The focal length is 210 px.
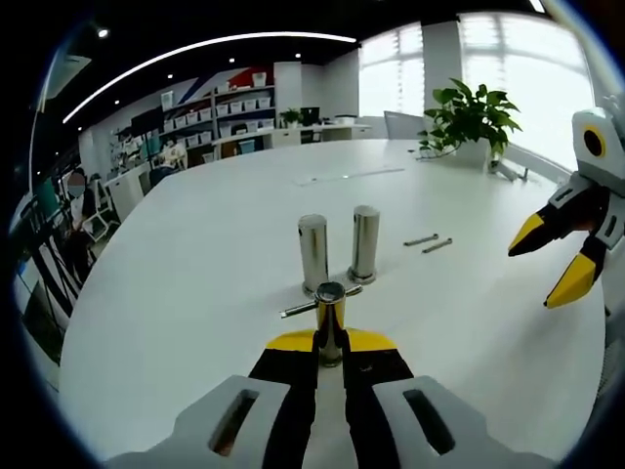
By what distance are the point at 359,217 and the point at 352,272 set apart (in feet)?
0.180

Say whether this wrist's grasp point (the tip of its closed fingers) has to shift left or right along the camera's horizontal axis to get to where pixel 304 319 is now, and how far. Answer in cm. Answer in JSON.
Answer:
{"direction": "left", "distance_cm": 2.0}

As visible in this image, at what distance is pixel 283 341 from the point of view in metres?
0.088

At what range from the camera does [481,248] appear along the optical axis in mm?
207

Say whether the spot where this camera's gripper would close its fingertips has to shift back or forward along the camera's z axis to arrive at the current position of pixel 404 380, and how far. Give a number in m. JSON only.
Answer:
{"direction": "back", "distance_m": 0.059}

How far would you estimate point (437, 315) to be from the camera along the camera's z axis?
14.0cm

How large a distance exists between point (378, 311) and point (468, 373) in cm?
8.7

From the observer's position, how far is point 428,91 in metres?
2.039

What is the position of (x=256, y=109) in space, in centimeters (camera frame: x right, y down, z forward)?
(-162.2, -303.8, 396.5)

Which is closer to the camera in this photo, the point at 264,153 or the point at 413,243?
the point at 413,243

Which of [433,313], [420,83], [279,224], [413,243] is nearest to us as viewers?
[433,313]

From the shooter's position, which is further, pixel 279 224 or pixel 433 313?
pixel 279 224

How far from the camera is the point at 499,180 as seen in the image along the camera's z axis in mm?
519

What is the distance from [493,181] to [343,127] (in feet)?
9.132

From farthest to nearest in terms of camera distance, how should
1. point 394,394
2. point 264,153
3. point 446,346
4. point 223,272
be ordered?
point 264,153, point 223,272, point 446,346, point 394,394

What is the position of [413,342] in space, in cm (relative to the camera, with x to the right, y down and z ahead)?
(6.1, 7.2, 12.3)

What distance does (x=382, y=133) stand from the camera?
328.3 cm

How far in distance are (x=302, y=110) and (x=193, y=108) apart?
2.865m

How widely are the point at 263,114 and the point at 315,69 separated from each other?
1.929m

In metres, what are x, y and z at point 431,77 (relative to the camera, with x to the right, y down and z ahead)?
(1.425, -2.189, 1.878)

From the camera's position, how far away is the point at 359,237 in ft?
0.509

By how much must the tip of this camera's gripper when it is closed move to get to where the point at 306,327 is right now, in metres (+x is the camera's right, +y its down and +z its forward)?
(-0.018, 0.005, 0.024)

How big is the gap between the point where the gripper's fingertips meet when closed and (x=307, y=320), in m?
0.034

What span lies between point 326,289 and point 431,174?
0.510 m

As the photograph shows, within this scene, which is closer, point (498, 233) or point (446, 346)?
point (446, 346)

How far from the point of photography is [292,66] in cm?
382.4

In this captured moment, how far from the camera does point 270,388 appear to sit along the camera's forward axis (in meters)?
0.054
